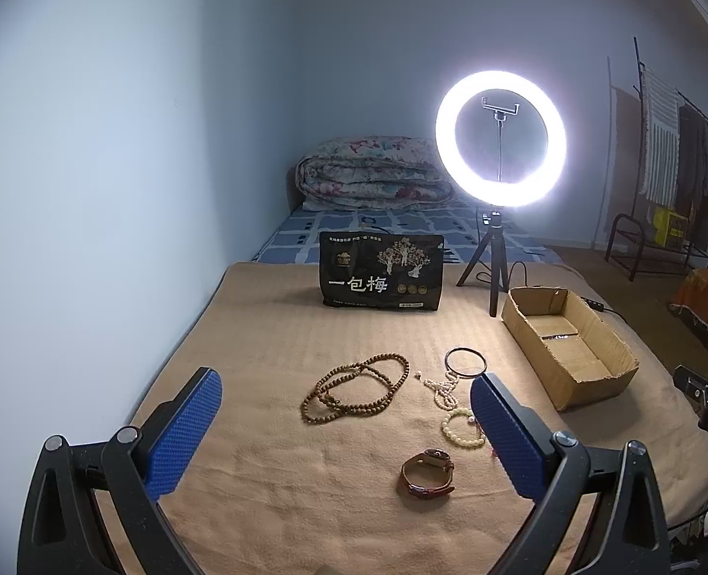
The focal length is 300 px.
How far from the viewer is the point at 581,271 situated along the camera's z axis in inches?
58.97

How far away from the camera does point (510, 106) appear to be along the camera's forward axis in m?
0.42

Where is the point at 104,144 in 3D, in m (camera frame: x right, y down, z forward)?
(-0.340, -0.198, 0.272)

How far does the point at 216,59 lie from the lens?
51.7 centimetres

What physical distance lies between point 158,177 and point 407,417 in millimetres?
542

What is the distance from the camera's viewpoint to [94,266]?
0.29 metres

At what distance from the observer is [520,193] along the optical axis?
496 millimetres

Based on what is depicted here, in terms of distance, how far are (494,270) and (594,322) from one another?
0.768 feet

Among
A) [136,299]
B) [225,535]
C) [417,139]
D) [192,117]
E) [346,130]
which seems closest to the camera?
[225,535]

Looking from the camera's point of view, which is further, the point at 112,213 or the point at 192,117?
the point at 192,117

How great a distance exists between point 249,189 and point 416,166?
71.6 centimetres

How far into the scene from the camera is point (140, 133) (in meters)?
0.34

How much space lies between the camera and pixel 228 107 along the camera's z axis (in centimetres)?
62.7

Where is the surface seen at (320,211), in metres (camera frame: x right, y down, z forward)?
(-0.145, -0.334, 1.287)

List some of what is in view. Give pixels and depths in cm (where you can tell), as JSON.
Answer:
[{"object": "long brown bead necklace", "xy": [356, 386]}, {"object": "cream bead bracelet", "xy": [460, 428]}, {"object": "thin dark bangle", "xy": [465, 360]}, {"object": "brown leather watch", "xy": [427, 471], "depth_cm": 28.8}]

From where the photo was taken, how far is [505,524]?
0.700 ft

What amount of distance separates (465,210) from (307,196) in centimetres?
74.6

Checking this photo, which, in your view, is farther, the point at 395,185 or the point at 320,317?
the point at 395,185
